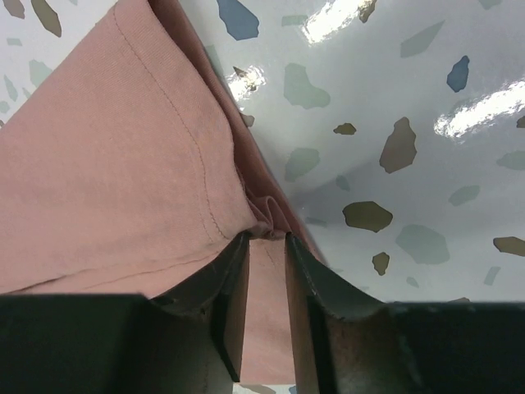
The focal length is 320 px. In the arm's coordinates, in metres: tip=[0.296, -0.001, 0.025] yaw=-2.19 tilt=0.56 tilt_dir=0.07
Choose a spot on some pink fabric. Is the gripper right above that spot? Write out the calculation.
Pink fabric: pixel (132, 164)
Spot straight below the gripper: (271, 233)
Error right in the image ≈ -0.079 m
Error up in the image ≈ 0.025 m
Image right, in the arm's axes = (cos(yaw), sin(yaw)) = (cos(-2.19), sin(-2.19)) = (-0.580, -0.814)
Image up, in the arm's axes = (-sin(yaw), cos(yaw)) = (0.814, -0.580)
Move = error right · image right + error up · image up = -0.079 · (-0.580, -0.814) + 0.025 · (0.814, -0.580) = (0.066, 0.050) m
Target = tip + move = (0.296, -0.001) + (0.066, 0.050) = (0.362, 0.049) m
Distance to move = √(0.066² + 0.050²) = 0.083 m
Lined up (within 0.02 m)? 0.083 ≥ 0.02, so no
